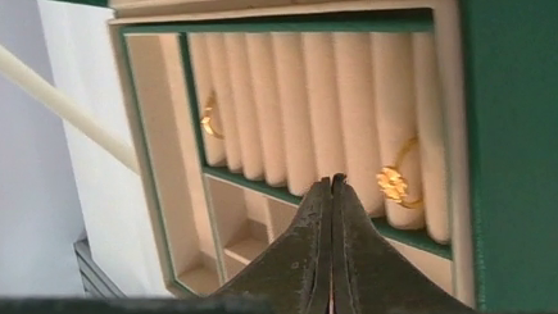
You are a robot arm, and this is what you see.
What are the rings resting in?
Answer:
They are tucked between soft beige padded rolls in a jewelry box with green edges.
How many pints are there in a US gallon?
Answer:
There are eight pints in a US gallon.
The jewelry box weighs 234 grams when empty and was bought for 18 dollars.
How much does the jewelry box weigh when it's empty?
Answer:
It weighs 234 grams when empty.
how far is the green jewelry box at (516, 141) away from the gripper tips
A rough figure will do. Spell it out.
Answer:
Six centimetres.
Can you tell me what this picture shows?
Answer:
A dark gripper is pointed at an open green and beige jewelry box that holds two gold-colored rings among its padded rolls, with some empty compartments beside them.
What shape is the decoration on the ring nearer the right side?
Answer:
Like a flower
